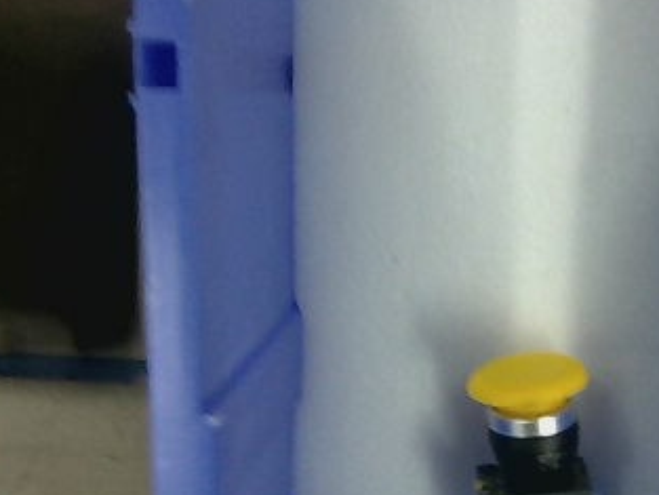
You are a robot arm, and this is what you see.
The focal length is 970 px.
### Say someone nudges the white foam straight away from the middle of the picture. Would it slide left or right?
right

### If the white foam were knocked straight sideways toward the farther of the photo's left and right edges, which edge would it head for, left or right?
left

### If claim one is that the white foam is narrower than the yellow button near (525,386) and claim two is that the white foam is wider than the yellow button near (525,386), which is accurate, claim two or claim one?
claim two

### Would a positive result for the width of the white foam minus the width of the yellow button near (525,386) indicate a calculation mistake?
no

